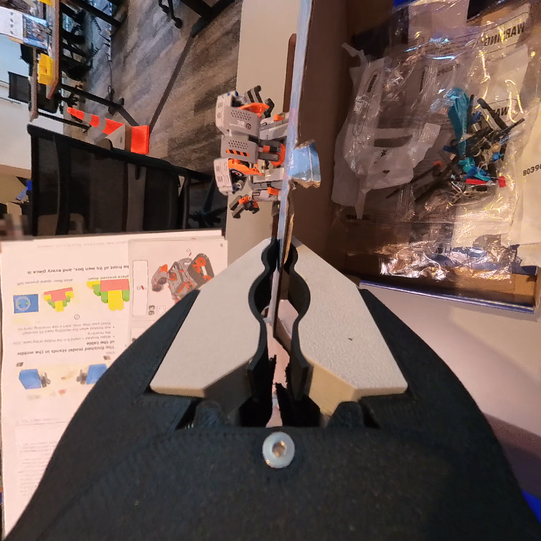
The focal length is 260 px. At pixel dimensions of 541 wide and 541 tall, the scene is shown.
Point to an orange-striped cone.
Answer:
(109, 125)

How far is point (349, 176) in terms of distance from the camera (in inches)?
12.74

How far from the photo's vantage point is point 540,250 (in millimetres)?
227

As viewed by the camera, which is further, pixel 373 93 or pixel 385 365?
pixel 373 93

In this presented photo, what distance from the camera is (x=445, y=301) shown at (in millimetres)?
316

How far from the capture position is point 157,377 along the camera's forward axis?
0.222 ft

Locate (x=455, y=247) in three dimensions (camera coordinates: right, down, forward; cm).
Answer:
(20.1, -2.5, 27.7)

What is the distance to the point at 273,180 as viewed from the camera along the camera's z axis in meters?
0.362

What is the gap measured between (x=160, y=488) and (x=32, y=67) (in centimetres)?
570.4

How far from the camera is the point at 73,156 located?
41.42 inches

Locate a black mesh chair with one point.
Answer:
[102,186]

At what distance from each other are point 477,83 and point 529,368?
291 mm

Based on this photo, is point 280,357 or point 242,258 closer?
point 242,258

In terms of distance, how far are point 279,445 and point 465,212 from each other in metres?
0.307

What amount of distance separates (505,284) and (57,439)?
21.59 inches

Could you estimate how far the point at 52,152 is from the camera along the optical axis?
3.265ft

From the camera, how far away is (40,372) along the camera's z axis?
0.349m

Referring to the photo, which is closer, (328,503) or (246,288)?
(328,503)

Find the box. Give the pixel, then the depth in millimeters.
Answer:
[526,299], 254 millimeters

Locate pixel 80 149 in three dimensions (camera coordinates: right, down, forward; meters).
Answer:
(-0.746, -0.477, 1.071)
